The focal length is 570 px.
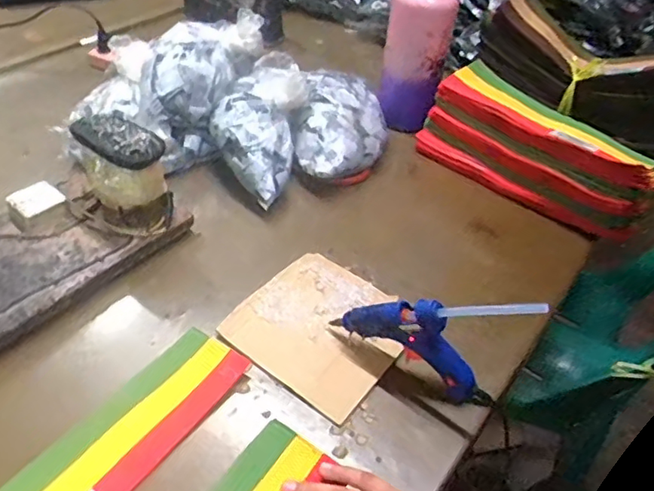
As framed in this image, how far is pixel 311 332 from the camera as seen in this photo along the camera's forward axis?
1.855ft

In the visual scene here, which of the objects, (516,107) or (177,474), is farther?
(516,107)

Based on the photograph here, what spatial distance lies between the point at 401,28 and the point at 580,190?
1.062 feet

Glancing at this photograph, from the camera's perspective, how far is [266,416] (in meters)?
0.499

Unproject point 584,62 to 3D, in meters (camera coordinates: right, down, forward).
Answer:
(0.348, -0.248, 0.764)

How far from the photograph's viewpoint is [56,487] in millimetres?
431

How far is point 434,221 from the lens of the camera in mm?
792

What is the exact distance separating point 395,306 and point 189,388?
0.198m

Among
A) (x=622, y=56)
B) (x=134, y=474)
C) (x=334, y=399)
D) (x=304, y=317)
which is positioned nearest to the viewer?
(x=134, y=474)

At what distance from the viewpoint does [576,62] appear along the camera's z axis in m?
0.760

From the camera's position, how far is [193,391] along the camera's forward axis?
0.504 meters

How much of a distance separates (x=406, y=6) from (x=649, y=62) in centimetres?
31.0

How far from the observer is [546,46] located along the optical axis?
791 mm

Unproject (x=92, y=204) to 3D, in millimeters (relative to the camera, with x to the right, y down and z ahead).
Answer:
(-263, -46, 634)

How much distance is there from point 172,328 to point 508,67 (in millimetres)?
577

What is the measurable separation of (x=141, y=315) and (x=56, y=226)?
14.8cm

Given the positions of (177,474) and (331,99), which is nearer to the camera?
(177,474)

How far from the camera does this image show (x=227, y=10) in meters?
1.082

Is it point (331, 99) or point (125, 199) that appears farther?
point (331, 99)

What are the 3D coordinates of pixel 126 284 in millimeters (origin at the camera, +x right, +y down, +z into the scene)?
(-205, 40, 580)

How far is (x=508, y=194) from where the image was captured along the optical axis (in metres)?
0.769

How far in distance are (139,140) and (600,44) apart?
62.5cm

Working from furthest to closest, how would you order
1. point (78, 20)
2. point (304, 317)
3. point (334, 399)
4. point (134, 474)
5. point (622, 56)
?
point (78, 20) → point (622, 56) → point (304, 317) → point (334, 399) → point (134, 474)
